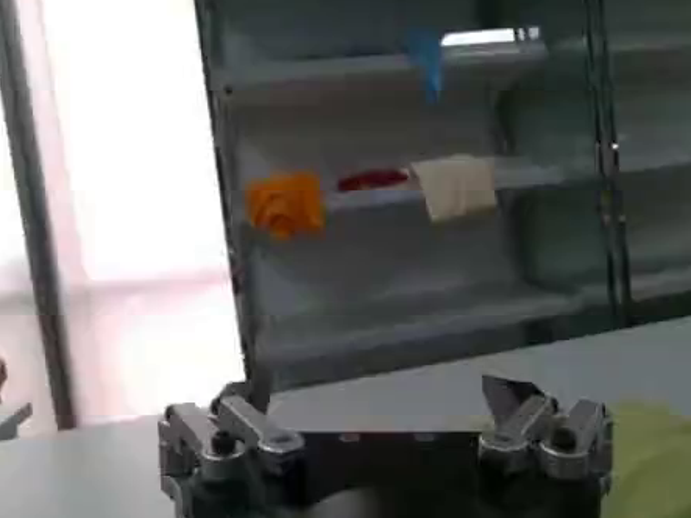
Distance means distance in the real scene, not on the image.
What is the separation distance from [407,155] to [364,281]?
44.4 centimetres

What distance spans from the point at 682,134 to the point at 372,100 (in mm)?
1150

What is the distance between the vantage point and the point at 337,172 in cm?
167.6

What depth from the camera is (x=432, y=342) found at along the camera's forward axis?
5.519ft

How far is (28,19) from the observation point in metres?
1.712

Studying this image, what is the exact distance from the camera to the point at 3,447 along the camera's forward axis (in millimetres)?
676

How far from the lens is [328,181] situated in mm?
1656

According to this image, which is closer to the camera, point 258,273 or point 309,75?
point 309,75

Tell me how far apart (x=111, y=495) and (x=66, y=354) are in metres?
1.453

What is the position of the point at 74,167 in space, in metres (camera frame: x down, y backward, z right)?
(-0.311, -1.747, -0.925)

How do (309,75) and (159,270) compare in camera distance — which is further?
(159,270)

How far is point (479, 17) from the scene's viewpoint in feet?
5.676

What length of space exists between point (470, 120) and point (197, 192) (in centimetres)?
96.4

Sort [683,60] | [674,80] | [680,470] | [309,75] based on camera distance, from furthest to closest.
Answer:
[674,80], [683,60], [309,75], [680,470]

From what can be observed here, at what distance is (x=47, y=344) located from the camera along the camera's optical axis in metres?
1.747

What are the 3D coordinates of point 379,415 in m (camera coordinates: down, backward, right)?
(0.187, -0.614, 0.041)

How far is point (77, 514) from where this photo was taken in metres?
0.476

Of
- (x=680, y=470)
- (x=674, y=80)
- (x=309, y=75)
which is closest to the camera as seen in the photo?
(x=680, y=470)

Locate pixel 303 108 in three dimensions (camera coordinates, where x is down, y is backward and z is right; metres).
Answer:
(-0.468, -1.602, -0.131)

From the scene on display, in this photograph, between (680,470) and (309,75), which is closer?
(680,470)

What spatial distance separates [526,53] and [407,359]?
974 mm

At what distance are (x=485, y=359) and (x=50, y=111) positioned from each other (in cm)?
167.4

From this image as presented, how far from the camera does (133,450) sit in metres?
0.608
